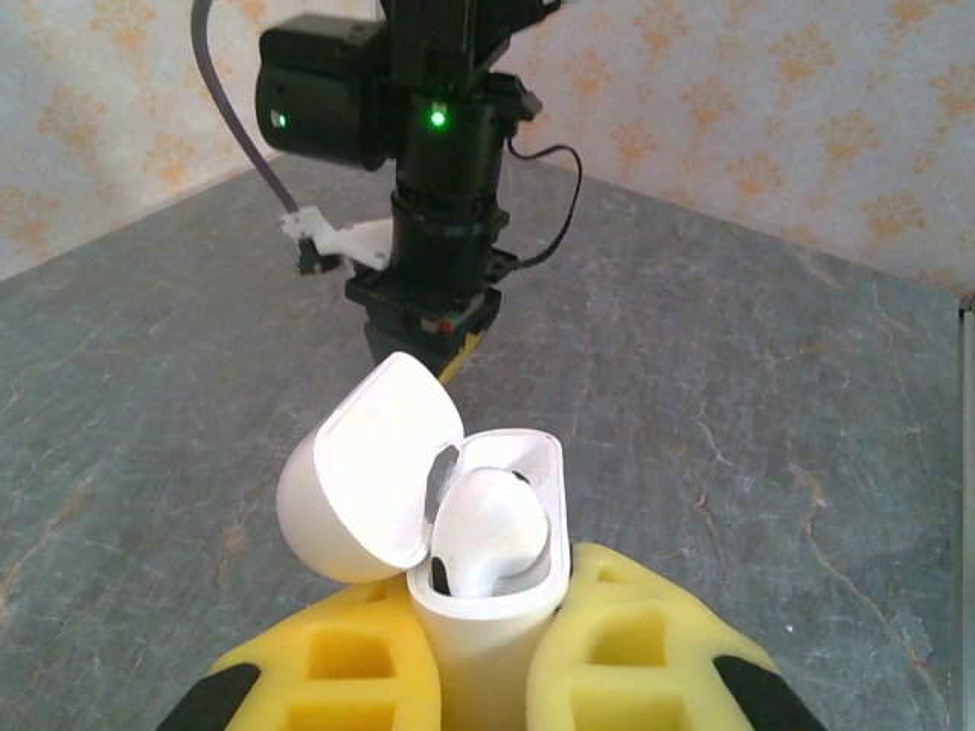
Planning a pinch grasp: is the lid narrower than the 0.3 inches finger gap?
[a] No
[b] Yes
[a] No

